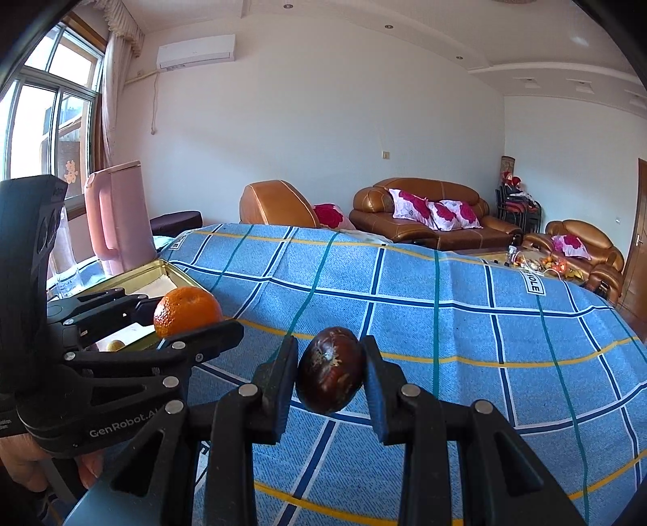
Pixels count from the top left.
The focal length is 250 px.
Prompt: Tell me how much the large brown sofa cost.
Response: I can't tell the sofa's price from the photo.

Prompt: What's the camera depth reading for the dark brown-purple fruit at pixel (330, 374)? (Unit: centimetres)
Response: 9.3 cm

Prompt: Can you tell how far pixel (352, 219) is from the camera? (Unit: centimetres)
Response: 250.0 cm

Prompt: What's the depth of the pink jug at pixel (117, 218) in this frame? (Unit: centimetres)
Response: 33.2 cm

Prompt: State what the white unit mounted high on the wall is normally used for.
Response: It is an air conditioner, normally used to cool or heat the room.

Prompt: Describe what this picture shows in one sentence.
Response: Black grippers hold a dark, shiny, roundish item and an orange fruit over a table with a blue plaid cloth, in a living room with brown leather seating and a window.

